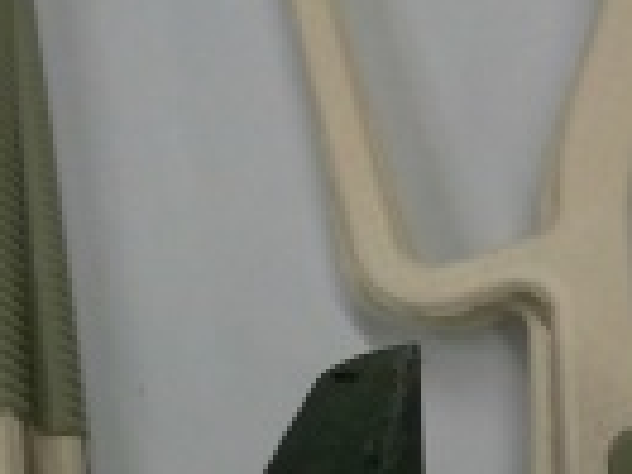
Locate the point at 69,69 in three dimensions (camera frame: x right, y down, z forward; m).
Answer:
(-0.038, -0.026, 0.185)

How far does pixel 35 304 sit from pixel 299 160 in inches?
1.71

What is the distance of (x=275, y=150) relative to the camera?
16.7cm

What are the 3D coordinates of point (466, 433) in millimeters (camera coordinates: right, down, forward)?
(20, 26, 136)

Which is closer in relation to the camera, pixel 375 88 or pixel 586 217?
pixel 586 217

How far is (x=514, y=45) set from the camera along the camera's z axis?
0.17m

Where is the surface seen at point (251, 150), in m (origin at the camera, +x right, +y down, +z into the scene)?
(-0.009, -0.013, 0.168)

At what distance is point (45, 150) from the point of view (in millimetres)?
176

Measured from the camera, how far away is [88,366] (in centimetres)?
15.6

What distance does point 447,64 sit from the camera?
0.549 feet

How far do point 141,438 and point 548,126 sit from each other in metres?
0.07

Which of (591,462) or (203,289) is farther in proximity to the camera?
(203,289)

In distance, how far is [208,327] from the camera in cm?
15.4

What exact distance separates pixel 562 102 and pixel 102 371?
7.8cm

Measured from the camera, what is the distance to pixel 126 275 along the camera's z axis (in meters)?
0.16

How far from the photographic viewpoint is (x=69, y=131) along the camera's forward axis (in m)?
0.18

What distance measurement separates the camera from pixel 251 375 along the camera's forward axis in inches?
5.86

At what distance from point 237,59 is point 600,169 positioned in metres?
0.06

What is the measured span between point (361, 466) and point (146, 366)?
8.1cm
